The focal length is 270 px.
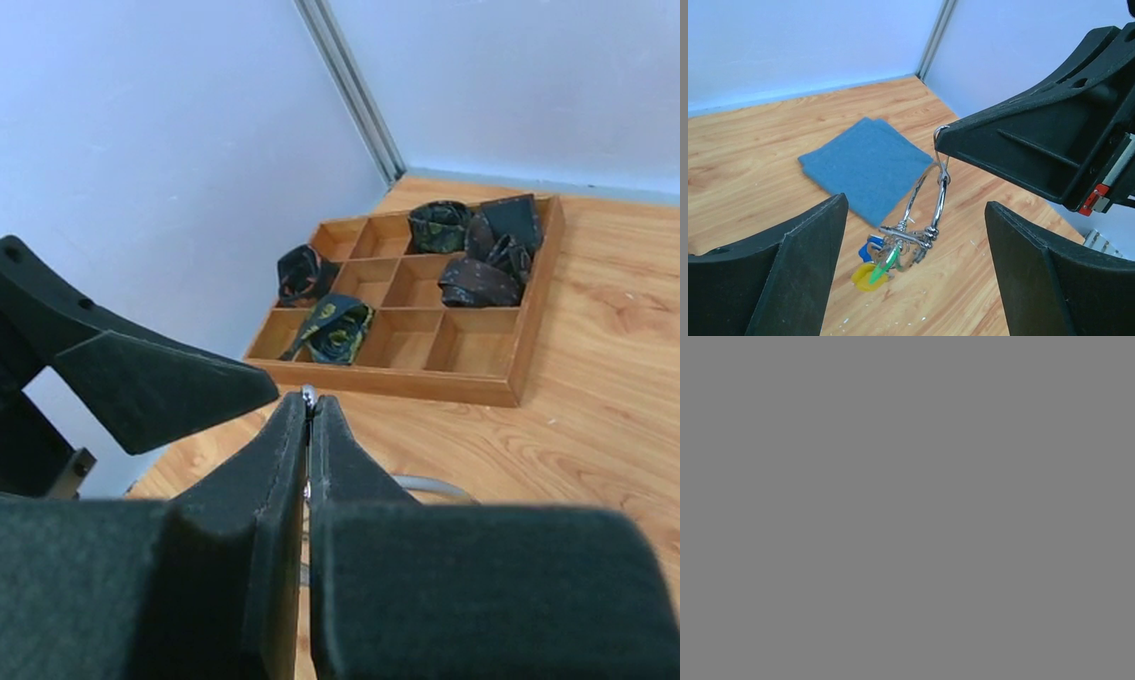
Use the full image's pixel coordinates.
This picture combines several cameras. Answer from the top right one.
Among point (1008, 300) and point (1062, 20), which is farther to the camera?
point (1062, 20)

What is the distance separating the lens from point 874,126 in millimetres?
676

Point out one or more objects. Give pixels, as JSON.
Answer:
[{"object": "thin silver wire keyring", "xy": [925, 199]}]

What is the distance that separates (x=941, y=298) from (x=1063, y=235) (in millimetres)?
392

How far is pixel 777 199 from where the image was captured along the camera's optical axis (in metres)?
0.492

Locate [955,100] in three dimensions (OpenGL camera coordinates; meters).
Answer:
(0.132, 0.234, -0.914)

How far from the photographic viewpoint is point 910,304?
17.94 inches

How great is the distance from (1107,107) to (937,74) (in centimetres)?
84.2

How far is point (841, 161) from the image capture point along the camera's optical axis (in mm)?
579

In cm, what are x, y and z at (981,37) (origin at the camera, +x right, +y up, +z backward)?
(18.9, 38.1, -77.7)

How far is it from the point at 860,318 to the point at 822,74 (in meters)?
0.583

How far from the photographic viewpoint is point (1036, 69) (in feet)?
2.298

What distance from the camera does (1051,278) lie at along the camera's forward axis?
0.074m

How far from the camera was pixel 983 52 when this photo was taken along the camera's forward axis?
2.585 feet

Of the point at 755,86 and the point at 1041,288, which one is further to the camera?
the point at 755,86

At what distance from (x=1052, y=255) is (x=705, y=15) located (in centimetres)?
62.9

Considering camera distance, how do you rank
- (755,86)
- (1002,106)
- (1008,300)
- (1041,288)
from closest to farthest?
(1041,288) < (1008,300) < (1002,106) < (755,86)

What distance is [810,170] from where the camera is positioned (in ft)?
1.749
